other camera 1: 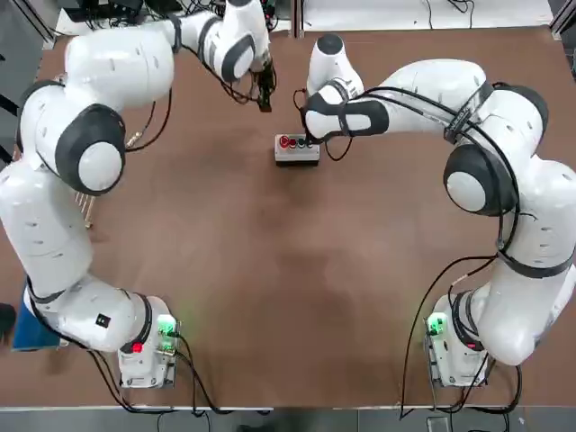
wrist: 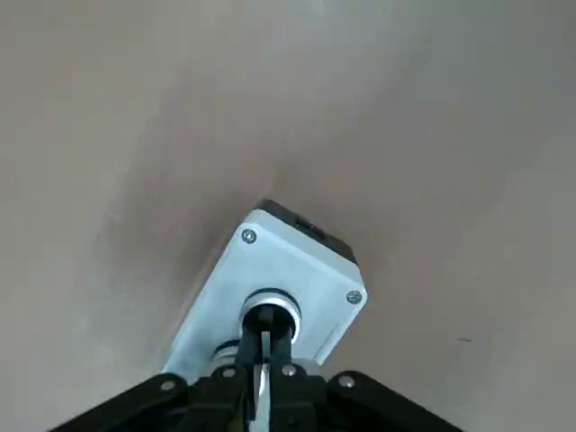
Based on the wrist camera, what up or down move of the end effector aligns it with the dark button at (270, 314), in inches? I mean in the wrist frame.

up: 0.5

